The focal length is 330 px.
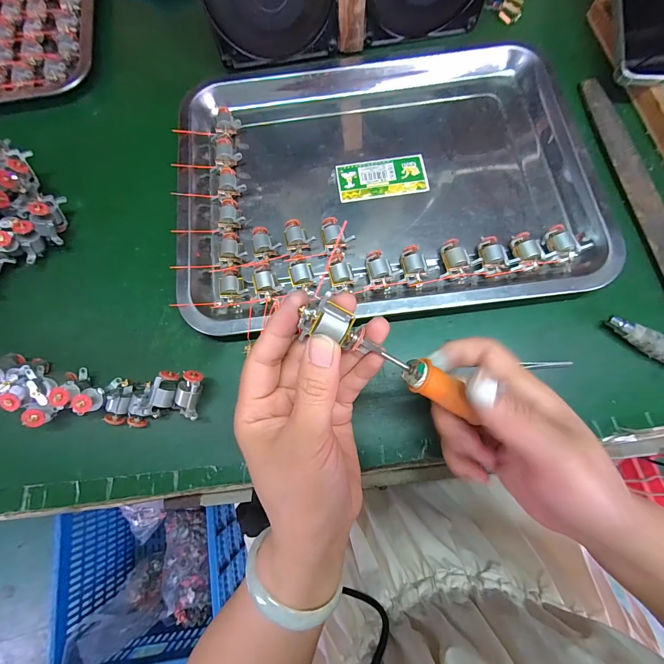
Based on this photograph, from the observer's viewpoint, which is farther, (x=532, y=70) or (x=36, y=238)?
(x=532, y=70)

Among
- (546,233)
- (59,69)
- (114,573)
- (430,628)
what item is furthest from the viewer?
(114,573)

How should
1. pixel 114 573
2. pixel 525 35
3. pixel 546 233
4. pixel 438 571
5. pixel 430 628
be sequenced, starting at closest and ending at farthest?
pixel 430 628 < pixel 546 233 < pixel 438 571 < pixel 525 35 < pixel 114 573

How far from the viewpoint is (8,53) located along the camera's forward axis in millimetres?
355

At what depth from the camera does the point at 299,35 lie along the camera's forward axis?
33.5 centimetres

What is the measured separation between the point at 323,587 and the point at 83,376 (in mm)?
226

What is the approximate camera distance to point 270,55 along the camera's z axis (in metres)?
0.345

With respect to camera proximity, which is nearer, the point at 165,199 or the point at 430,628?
the point at 430,628

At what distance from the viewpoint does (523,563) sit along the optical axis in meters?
0.321

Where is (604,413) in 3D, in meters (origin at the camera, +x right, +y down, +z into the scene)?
(0.197, 0.059, 0.242)

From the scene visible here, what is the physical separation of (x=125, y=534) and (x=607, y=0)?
133.3 cm

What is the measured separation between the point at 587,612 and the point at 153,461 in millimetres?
384

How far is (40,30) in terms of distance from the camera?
0.367 metres

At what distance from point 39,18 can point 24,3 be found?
0.097 ft

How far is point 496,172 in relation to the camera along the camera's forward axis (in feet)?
0.989

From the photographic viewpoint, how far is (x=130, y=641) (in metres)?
0.740

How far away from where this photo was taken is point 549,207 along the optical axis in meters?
0.293

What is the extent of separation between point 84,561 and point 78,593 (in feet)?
0.196

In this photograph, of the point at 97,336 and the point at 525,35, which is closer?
the point at 97,336

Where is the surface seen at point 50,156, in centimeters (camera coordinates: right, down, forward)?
(-27.5, -17.1, 32.6)

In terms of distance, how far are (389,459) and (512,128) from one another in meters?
0.324

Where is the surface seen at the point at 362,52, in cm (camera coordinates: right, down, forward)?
(3.2, -29.6, 35.5)

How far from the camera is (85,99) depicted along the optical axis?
1.165 feet
